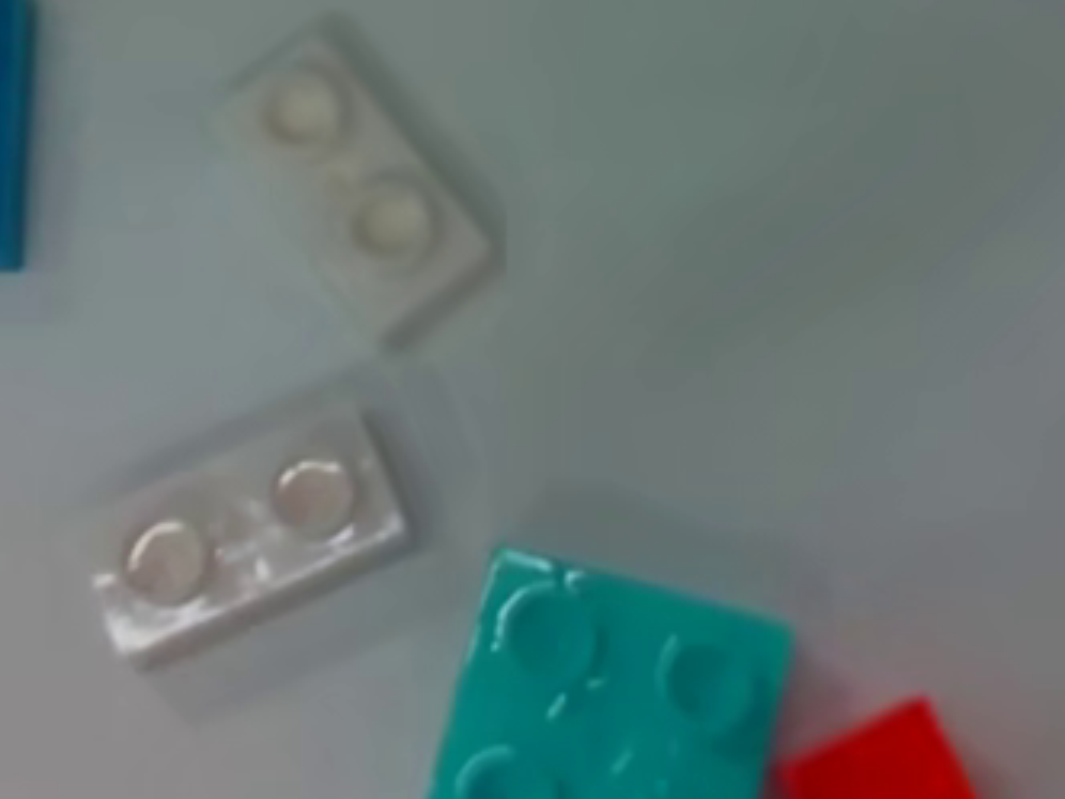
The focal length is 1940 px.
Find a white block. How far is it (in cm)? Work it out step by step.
Pixel: (383, 226)
Edge pixels: (257, 67), (442, 305)
Size in the image = sqrt((442 - 257)^2 + (305 - 67)^2) = 301 px
Physical size: about 3.3 cm
Depth = focal length * physical size / size in the image = 1940 * 3.3 / 301 = 21.3 cm
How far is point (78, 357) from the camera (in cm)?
20.5
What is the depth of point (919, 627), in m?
0.199
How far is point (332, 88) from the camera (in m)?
0.208
